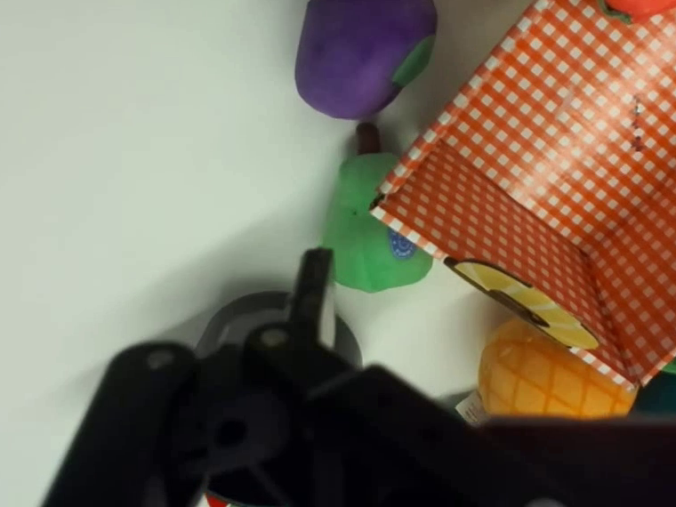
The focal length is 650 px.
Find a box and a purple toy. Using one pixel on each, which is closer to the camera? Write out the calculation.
Box: at (616, 154), depth: about 39.7 cm
Purple toy: at (372, 14), depth: about 31.9 cm
Comparison: 31.9 < 39.7
Answer: purple toy
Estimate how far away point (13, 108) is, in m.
0.40
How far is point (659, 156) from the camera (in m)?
0.40
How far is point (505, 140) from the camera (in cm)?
39.3
